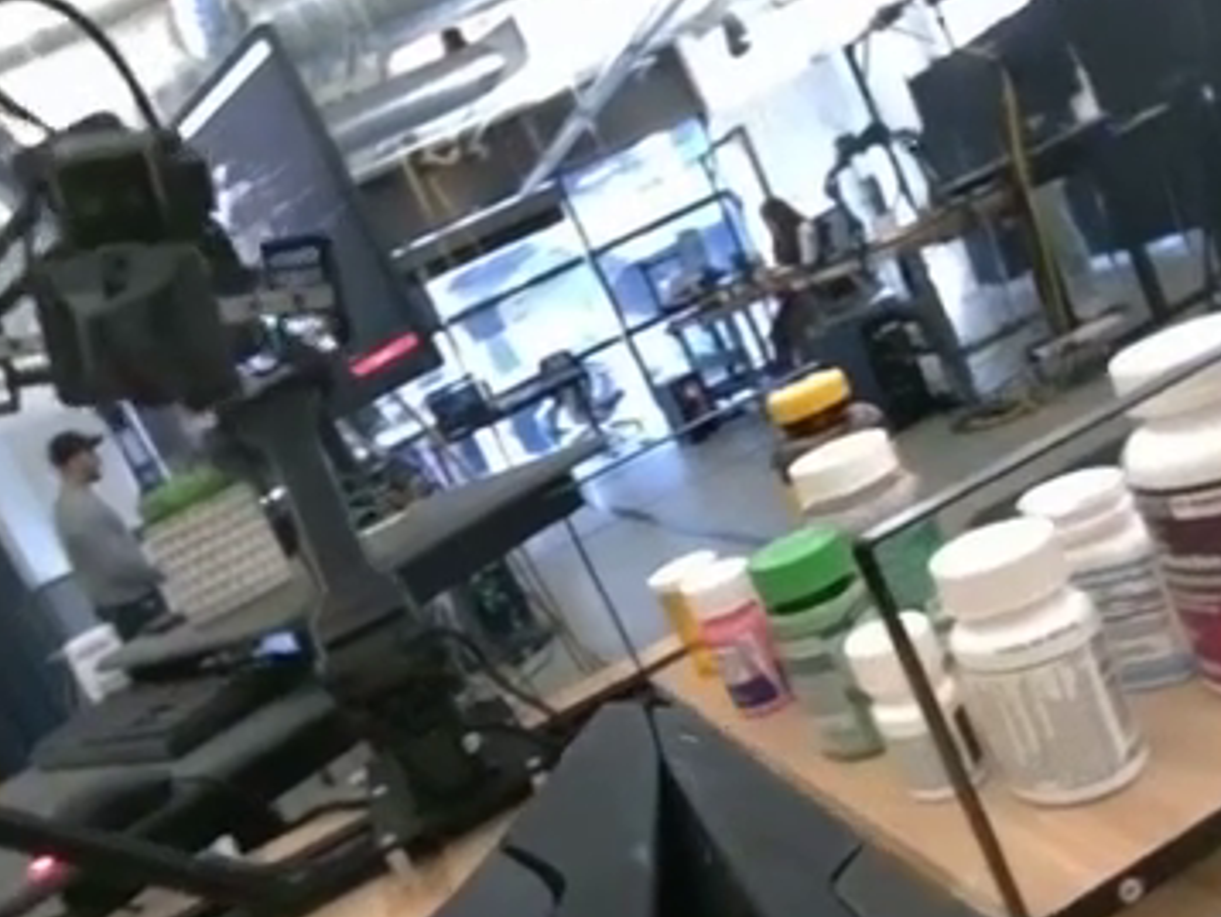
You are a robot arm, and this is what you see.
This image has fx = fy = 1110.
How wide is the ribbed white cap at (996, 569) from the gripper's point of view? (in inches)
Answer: 1.7 inches
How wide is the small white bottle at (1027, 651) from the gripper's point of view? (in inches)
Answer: 2.0 inches
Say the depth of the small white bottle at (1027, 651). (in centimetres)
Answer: 37.7 centimetres
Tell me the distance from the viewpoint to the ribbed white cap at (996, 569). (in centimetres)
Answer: 37.6 centimetres
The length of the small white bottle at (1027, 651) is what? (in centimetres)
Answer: 10.1 centimetres
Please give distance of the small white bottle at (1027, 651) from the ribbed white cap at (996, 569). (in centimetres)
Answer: 3.0 centimetres
